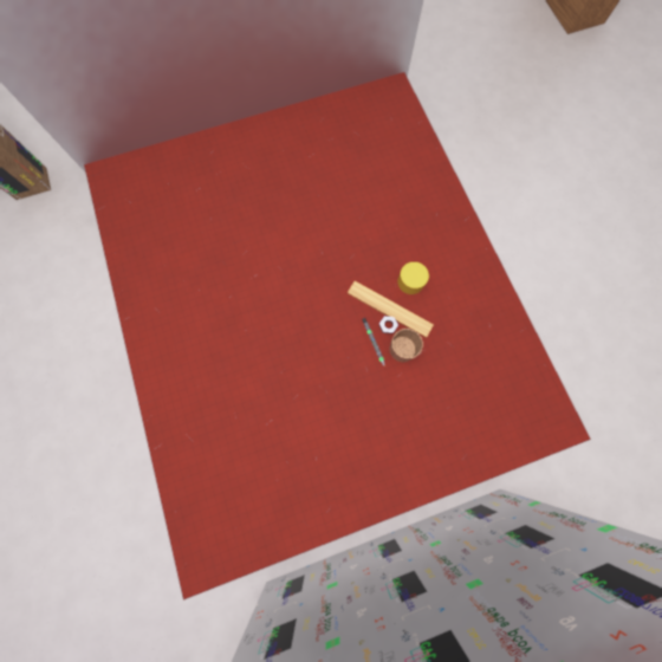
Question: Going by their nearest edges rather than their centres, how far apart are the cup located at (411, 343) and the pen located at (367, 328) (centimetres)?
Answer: 1.8 centimeters.

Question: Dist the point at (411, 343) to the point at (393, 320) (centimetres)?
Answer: 6.1 centimeters.

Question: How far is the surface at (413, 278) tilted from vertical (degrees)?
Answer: 90 degrees.

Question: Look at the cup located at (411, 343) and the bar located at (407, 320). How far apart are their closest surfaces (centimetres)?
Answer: 2.0 centimeters.

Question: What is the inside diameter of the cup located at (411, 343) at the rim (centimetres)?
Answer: 5.6 centimeters.

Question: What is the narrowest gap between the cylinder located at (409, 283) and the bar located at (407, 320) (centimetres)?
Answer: 3.6 centimeters.

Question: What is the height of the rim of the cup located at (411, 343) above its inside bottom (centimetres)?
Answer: 5.2 centimeters.

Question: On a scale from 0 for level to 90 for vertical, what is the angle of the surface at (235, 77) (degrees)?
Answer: 90 degrees.

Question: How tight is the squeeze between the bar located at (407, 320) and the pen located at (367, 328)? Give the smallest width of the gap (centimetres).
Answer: 2.9 centimeters.

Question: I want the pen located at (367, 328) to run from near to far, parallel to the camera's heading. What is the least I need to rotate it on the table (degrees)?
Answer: 22 degrees.

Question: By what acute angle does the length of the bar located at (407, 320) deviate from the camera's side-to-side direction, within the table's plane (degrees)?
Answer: 31 degrees.

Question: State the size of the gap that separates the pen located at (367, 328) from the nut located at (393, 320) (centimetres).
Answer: 2.0 centimeters.

